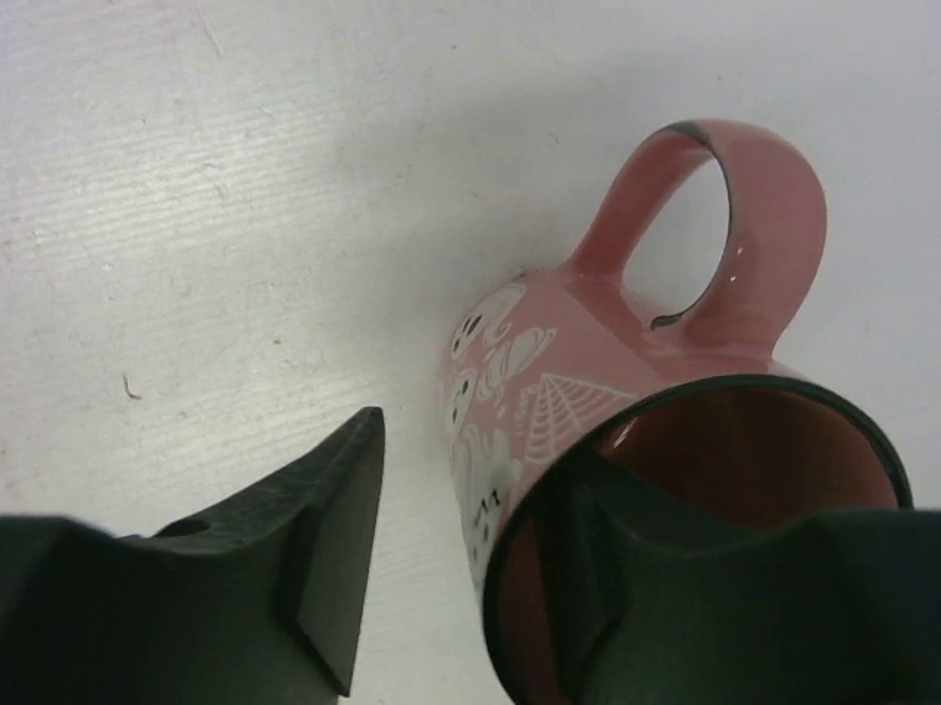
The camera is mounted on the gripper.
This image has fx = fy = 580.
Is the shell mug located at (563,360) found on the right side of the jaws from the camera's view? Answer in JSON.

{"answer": true}

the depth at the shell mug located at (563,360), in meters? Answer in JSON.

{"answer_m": 0.121}

